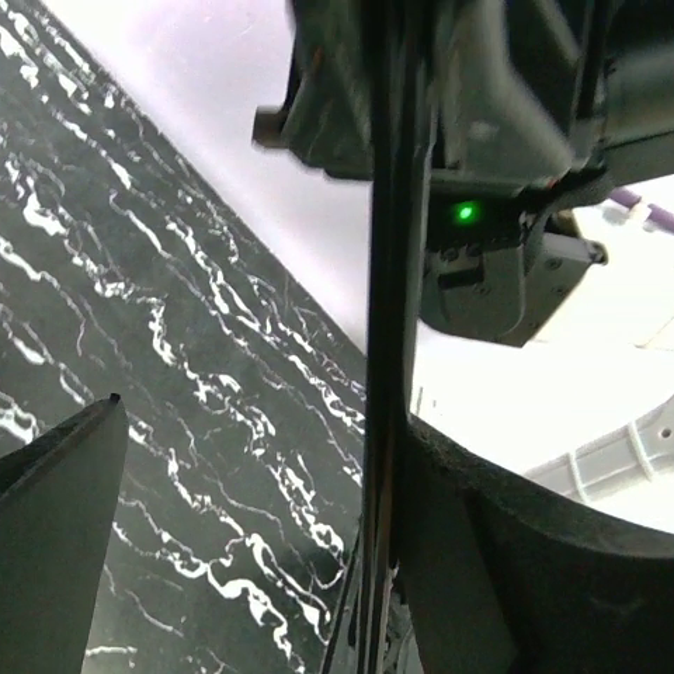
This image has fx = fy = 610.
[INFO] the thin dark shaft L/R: right
